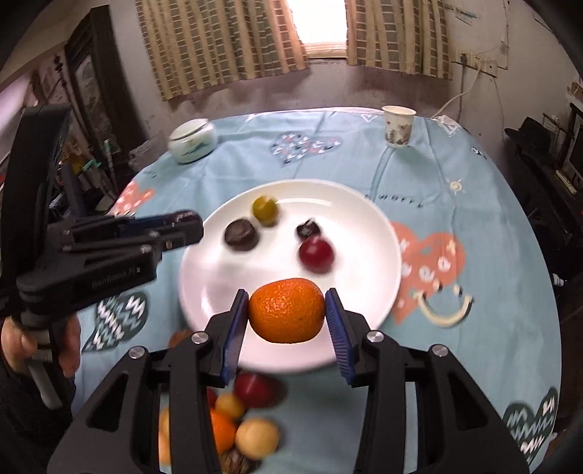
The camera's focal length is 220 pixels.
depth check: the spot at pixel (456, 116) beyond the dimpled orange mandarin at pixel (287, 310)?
yes

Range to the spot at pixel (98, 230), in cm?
13.2cm

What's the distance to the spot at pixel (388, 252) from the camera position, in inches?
9.1in

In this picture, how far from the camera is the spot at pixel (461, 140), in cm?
38.6cm

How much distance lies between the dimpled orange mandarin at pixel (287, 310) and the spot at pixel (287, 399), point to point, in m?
0.138m

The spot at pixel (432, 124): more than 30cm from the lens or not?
yes

